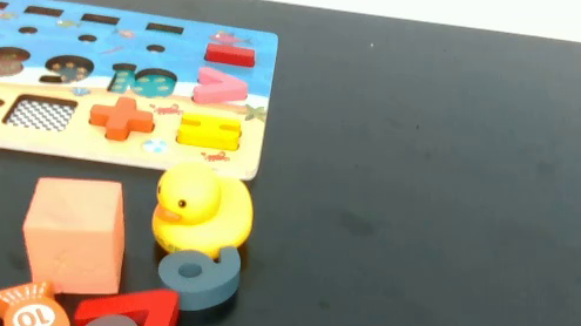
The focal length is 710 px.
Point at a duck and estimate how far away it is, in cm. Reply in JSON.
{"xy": [201, 206], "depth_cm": 26.1}
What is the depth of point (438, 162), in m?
0.35
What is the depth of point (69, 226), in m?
0.23
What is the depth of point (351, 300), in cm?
26.7
